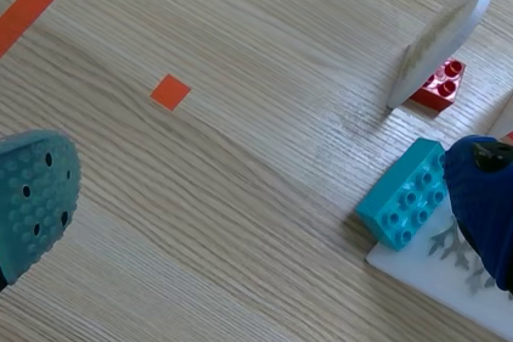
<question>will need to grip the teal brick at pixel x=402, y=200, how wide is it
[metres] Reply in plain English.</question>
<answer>The real width of the teal brick at pixel x=402, y=200 is roughly 0.037 m.</answer>
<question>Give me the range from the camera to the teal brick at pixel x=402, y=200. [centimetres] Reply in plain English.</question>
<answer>The teal brick at pixel x=402, y=200 sits 28.1 cm from the camera.</answer>
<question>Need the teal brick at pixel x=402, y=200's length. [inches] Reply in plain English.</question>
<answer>At full length, the teal brick at pixel x=402, y=200 measures close to 2.6 in.</answer>
